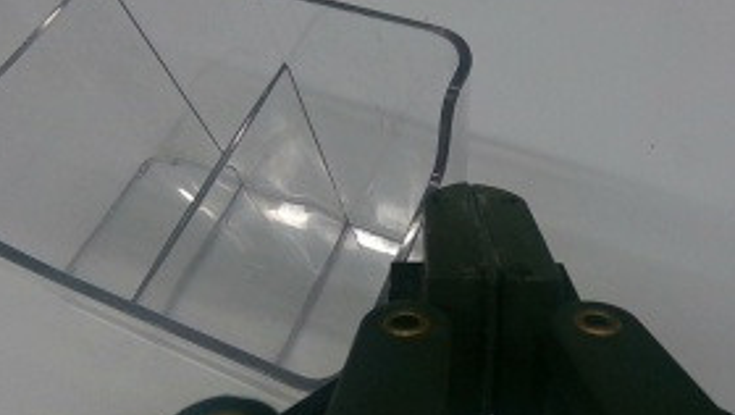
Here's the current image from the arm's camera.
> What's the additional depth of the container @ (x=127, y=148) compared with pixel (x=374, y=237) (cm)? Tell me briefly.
About 3.2 centimeters.
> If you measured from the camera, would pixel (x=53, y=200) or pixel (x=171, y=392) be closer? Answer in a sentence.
Pixel (x=171, y=392) is nearer.
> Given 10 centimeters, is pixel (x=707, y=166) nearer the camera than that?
nope
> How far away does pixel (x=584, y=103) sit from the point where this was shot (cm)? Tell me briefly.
20.7 centimeters from the camera.
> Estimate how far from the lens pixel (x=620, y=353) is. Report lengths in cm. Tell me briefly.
Somewhere near 6.4 centimeters.
